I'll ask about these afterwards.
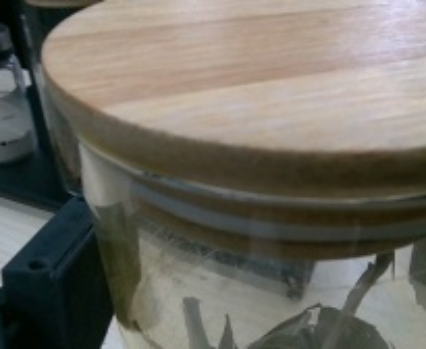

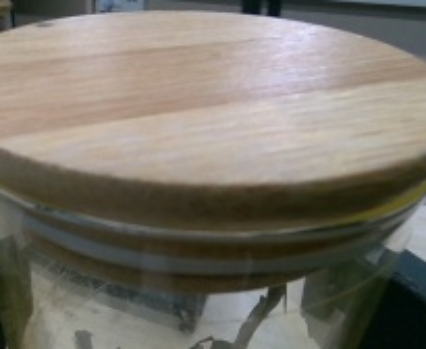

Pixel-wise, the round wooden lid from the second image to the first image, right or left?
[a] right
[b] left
a
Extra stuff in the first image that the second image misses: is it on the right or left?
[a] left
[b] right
a
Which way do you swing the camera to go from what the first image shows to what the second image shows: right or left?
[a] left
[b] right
b
